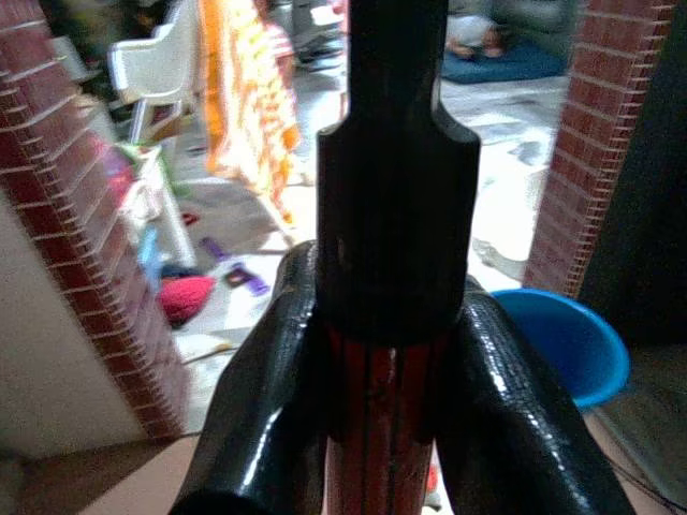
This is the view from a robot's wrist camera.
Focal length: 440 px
Between the spot at (352, 457) and the spot at (628, 172), what's the distance?
A: 88.2 centimeters B: 21.1 centimeters C: 43.1 centimeters D: 10.3 centimeters
Answer:
A
Between the spot at (230, 63) and the spot at (432, 247), what's the distance?
A: 327.2 centimeters B: 130.7 centimeters C: 206.8 centimeters D: 517.7 centimeters
Answer:
B
Between the spot at (233, 269) and the spot at (588, 148), what's the distance?
A: 259.5 centimeters B: 161.8 centimeters C: 100.8 centimeters
Answer:
C
The spot at (230, 63) vs the spot at (479, 332): how much deeper into the scene is the first?
A: 40.4 centimeters B: 80.8 centimeters C: 57.2 centimeters D: 114.1 centimeters
Answer:
D
please estimate depth for the spot at (628, 172)
A: 171.1 centimeters B: 78.0 centimeters
Answer:
B
Please tell me the depth of the spot at (233, 269) as seen from the camera.
A: 263.7 centimeters B: 137.0 centimeters
Answer:
B
Relative to the camera, is the spot at (432, 247) nearer than the spot at (588, 148)?
A: No B: Yes
Answer:
B
